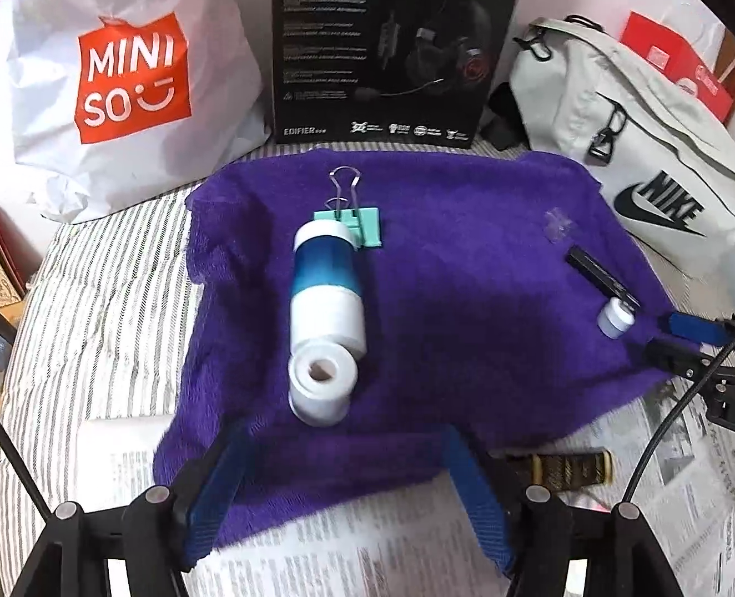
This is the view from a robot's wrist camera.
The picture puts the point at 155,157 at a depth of 8.1 inches.
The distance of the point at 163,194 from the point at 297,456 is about 10.1 inches.
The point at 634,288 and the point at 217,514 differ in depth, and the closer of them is the point at 217,514.
